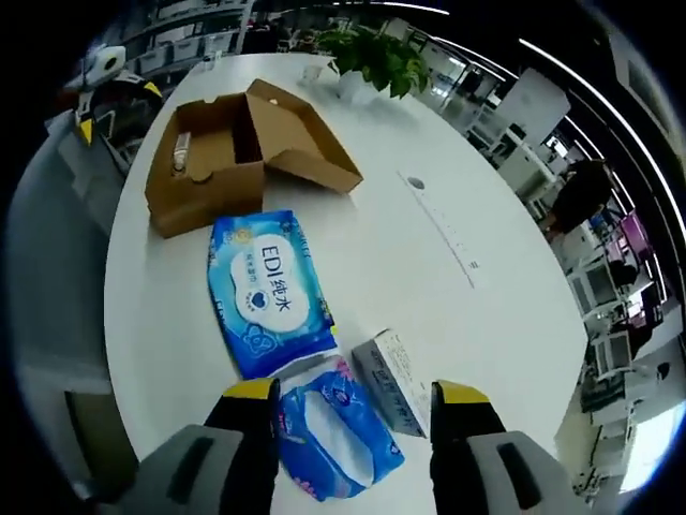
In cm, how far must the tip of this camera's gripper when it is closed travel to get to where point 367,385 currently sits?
12.9

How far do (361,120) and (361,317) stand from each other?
563 millimetres

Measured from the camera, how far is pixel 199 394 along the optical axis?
0.572 ft

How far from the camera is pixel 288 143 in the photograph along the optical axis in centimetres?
30.7

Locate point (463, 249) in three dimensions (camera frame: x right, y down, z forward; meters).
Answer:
(0.215, -0.050, 0.403)

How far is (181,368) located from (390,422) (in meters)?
0.241

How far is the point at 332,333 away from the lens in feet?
0.721

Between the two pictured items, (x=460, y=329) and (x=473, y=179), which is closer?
(x=460, y=329)

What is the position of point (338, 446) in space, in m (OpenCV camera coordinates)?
(-0.012, 0.140, 0.147)

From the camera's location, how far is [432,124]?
0.746m

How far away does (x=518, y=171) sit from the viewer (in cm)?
208.8

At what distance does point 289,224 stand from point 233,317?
0.124 metres

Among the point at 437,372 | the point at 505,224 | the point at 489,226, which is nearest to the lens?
the point at 437,372

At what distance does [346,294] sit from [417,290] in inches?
4.27

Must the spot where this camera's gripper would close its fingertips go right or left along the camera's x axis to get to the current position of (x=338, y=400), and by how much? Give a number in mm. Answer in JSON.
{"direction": "left", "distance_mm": 24}

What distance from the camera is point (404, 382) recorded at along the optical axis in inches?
7.41

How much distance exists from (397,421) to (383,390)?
0.042 m

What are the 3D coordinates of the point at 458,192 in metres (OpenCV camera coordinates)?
(0.268, -0.211, 0.507)

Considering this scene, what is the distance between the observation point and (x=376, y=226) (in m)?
0.354

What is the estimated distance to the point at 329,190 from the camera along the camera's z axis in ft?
1.180

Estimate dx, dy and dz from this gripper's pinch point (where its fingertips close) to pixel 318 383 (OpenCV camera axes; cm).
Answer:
(-4.0, 3.6, 4.7)

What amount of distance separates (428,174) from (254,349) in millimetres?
520

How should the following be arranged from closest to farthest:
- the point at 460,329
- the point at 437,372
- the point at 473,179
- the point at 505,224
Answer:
the point at 437,372
the point at 460,329
the point at 505,224
the point at 473,179

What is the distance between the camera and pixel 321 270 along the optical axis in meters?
0.287

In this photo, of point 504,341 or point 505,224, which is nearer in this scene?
point 504,341

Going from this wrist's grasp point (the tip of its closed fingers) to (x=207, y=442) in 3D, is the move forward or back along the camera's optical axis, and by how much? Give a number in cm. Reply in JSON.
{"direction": "back", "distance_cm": 8.2}

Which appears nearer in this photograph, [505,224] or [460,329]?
[460,329]
